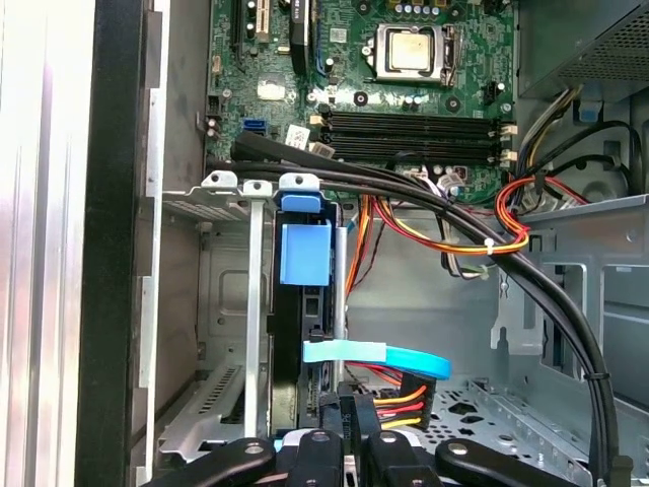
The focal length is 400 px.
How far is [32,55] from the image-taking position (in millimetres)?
324

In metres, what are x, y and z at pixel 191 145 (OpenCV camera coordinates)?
(-0.092, -0.070, 0.274)

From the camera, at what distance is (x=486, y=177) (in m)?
0.32

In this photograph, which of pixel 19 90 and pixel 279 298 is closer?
pixel 279 298

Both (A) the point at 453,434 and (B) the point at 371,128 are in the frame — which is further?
(B) the point at 371,128

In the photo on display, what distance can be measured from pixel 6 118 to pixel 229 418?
1.005ft

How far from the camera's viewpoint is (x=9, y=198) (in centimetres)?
32.1

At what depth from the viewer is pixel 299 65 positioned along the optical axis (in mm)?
278

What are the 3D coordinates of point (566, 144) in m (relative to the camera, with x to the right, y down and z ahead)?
(0.187, -0.080, 0.307)

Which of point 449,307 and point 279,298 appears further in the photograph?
point 449,307

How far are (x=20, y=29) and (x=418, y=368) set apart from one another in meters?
0.40

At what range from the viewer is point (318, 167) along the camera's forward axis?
0.810ft

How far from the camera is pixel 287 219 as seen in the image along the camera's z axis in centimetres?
17.7

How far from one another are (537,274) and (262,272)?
0.518 feet

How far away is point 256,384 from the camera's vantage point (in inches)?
6.87

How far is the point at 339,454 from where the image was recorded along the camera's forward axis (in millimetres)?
108

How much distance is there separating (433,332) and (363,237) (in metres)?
0.12
